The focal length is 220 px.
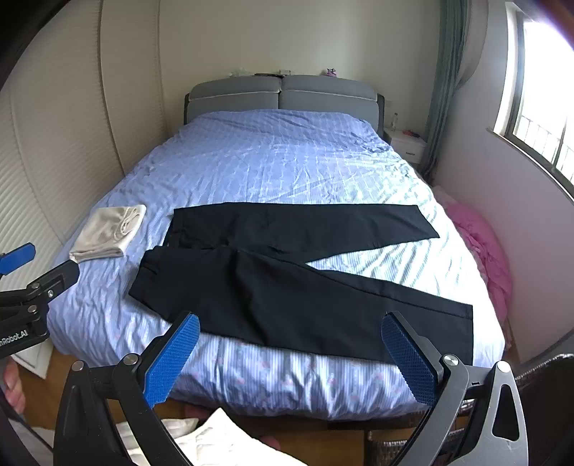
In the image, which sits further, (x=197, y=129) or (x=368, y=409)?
(x=197, y=129)

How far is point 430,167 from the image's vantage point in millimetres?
1812

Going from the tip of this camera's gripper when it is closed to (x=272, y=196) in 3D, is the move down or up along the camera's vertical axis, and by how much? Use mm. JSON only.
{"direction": "up", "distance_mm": 215}

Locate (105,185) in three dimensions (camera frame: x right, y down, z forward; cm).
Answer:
(-153.8, -50.5, 131.4)

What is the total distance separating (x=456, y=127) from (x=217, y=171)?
77.51 inches

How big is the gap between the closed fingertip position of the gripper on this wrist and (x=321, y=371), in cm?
36.5

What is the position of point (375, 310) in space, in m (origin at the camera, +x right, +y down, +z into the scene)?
(0.203, 0.153, 0.485)

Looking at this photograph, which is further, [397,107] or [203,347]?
[397,107]

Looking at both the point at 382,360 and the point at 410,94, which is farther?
the point at 410,94

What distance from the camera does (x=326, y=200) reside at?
0.778 m

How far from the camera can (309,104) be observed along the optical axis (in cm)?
159.4

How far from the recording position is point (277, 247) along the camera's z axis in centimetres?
61.2

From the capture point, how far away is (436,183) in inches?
71.78

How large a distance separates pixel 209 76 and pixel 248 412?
8.452ft

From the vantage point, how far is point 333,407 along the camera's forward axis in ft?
1.279

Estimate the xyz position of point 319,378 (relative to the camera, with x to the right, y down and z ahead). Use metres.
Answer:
(0.062, 0.277, 0.401)

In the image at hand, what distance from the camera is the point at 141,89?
1.396 m

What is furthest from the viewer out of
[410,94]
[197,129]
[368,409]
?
[410,94]

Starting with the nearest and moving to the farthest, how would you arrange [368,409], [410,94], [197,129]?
1. [368,409]
2. [197,129]
3. [410,94]

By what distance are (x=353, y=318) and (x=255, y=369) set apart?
0.245 m

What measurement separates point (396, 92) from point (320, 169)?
5.566 ft

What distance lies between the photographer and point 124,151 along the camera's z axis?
146.1cm

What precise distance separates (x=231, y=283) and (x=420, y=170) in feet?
7.331

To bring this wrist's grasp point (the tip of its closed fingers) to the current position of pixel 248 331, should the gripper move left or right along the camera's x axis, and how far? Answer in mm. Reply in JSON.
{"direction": "left", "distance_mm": 92}

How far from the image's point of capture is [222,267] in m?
0.540

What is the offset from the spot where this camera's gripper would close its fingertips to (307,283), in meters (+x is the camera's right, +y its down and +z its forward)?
(0.039, 0.052, 0.394)

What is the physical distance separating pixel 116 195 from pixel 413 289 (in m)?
1.297
